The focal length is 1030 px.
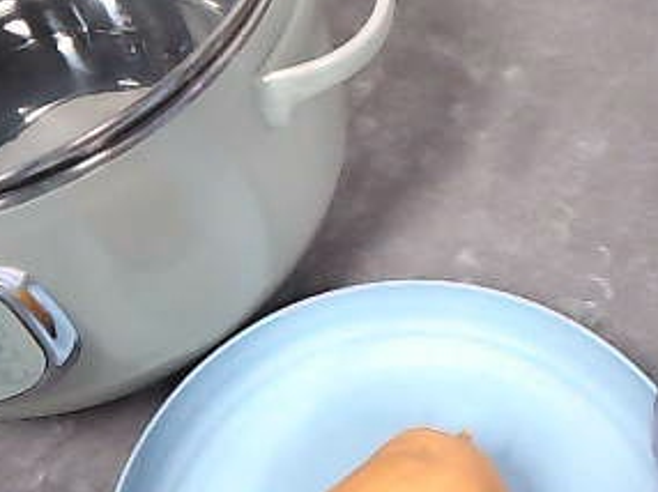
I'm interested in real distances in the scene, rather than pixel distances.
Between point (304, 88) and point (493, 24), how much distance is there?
195mm

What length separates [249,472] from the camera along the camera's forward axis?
379mm

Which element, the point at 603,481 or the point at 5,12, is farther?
the point at 5,12

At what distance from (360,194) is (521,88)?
0.092 m

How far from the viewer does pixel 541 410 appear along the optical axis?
37.6 centimetres

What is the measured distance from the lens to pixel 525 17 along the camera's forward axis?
0.501m

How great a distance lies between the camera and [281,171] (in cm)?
36.6

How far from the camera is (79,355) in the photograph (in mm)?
354

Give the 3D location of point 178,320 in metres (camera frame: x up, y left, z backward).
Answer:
(-0.026, 0.053, -0.365)

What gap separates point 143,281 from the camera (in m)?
0.342

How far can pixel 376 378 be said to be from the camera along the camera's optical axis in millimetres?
394

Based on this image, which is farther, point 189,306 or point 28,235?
point 189,306

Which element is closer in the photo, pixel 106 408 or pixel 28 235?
pixel 28 235

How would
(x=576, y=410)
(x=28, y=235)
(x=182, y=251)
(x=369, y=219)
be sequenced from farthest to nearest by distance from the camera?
(x=369, y=219)
(x=576, y=410)
(x=182, y=251)
(x=28, y=235)

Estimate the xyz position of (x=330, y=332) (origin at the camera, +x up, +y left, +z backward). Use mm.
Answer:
(-33, 0, -396)

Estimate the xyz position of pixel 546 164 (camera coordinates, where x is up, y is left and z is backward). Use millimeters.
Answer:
(35, -93, -448)

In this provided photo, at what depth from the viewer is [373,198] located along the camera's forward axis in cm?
45.2

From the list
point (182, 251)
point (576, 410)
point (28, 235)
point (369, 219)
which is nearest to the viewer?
point (28, 235)

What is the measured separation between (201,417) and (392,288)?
8.6cm

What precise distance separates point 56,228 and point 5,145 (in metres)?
0.176

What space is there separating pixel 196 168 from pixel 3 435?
0.505 ft

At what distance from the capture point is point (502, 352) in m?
0.387

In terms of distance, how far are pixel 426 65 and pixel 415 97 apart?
21mm
